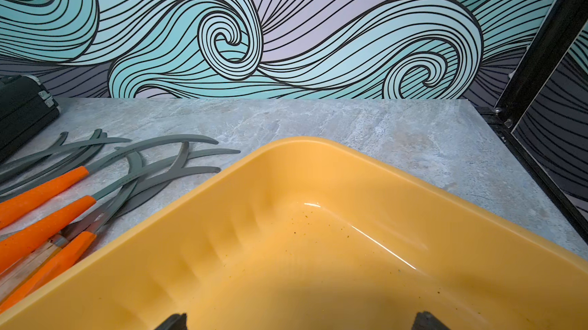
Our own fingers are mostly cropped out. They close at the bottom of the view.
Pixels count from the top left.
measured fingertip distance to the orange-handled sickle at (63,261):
23.9 cm
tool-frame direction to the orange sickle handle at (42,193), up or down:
down
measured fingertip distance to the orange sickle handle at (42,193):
34.6 cm
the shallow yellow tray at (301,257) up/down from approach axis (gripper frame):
4.4 cm down
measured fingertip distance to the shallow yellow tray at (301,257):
10.1 cm
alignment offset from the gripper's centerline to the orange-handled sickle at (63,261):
21.2 cm to the left and 5.5 cm down
